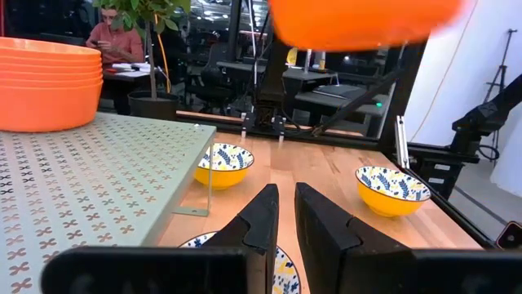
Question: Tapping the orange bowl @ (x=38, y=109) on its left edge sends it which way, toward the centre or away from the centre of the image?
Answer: toward the centre

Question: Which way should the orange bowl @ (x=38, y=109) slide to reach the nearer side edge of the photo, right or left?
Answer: left

